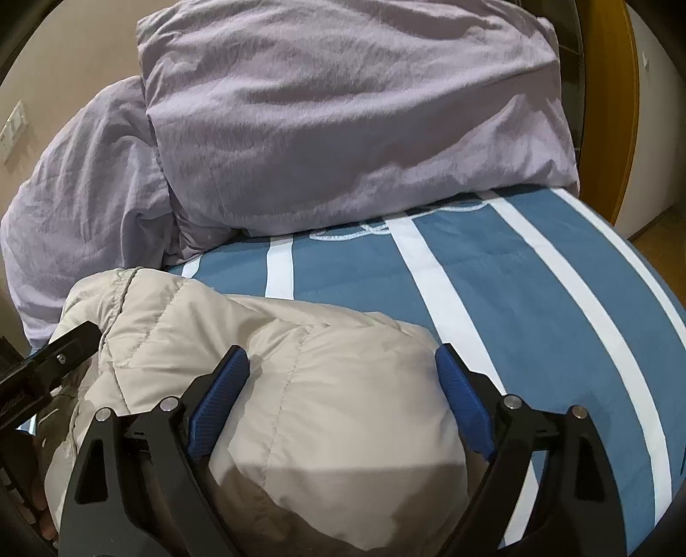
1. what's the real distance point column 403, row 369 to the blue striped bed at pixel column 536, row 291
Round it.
15 cm
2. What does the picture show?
A black gripper with blue pads is at a puffy beige item on a bed with a blue and white striped sheet and greyish-purple pillows.
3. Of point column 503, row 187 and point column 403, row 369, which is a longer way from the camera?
Point column 503, row 187
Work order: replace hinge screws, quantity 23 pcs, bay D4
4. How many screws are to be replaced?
23 pcs
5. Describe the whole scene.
A bed with a blue and white striped sheet fills most of the view, with greyish-purple pillows at the far side. In front, a black gripper with blue pads is around a puffy, quilted beige item. A beige wall is at the left, and a wooden edge and a pale wall are at the right.
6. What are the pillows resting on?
Bed
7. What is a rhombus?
A rhombus is a four-sided flat shape whose sides are all the same length.
